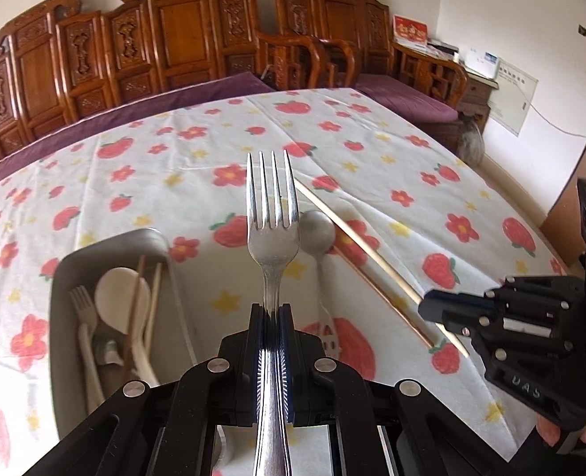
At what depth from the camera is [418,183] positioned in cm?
39.1

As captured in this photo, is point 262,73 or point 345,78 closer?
point 345,78

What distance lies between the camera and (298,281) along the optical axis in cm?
26.1

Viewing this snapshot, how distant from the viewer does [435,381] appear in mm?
196

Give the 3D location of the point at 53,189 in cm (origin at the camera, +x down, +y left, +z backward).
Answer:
(-9.3, 42.5, -34.3)

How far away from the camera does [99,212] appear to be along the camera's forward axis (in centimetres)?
30.8

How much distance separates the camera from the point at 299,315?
23.8cm

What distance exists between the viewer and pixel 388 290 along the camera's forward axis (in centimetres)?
25.9

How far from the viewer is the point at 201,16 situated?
33.54 inches

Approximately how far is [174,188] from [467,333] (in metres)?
0.365

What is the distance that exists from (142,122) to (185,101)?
1.429 feet

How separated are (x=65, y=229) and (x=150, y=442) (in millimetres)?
368

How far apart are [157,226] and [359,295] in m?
0.240

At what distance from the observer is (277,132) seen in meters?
0.465

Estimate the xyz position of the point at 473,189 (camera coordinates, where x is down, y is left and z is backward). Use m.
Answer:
(-0.088, -0.323, -0.404)

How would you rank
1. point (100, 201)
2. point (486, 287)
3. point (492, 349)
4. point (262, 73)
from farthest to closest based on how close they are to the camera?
point (262, 73) > point (100, 201) > point (486, 287) > point (492, 349)

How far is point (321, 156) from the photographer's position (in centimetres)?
41.6

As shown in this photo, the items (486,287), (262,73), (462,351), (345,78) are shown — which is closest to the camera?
(462,351)

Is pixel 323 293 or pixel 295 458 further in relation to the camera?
pixel 323 293

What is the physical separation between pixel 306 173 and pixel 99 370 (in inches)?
13.73

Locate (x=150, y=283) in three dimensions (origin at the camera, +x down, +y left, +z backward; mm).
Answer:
(45, 140, -241)

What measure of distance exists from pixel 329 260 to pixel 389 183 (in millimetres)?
180

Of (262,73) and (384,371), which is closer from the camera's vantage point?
(384,371)
